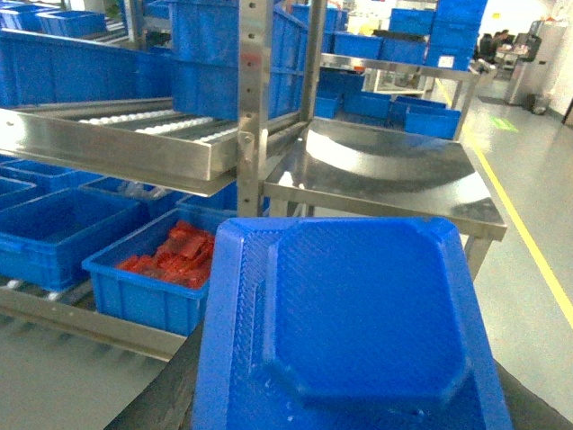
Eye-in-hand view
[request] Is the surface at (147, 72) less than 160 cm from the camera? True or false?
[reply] True.
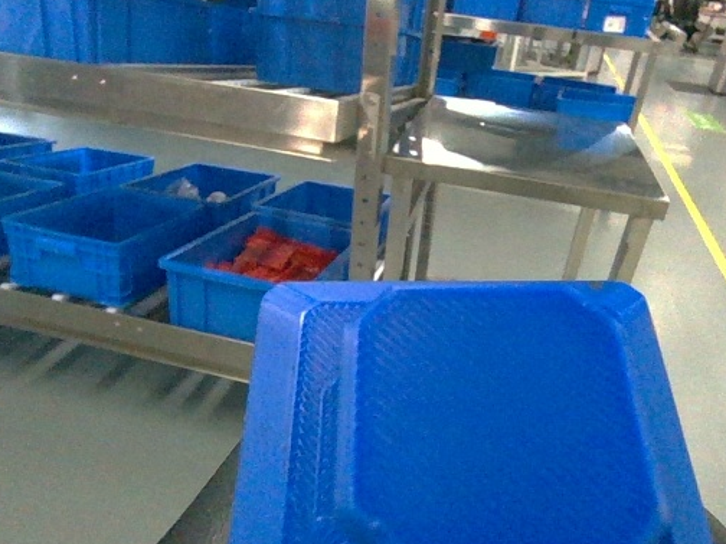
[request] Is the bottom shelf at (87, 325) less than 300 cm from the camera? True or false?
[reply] True.
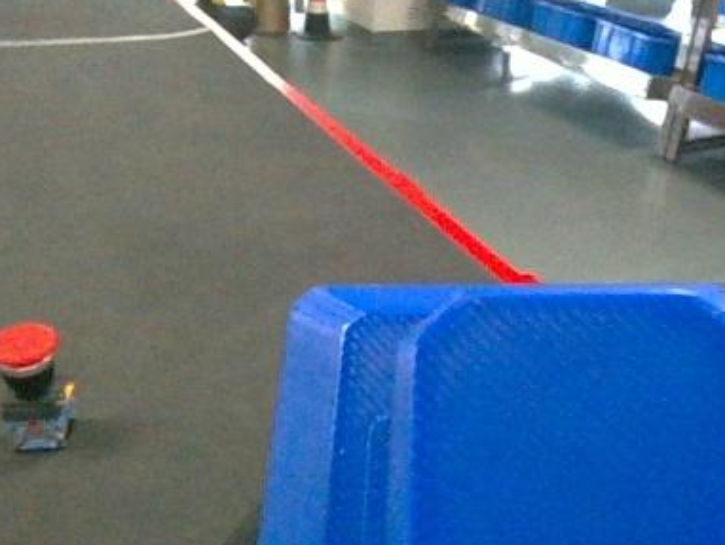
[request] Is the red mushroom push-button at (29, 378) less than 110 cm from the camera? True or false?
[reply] True.
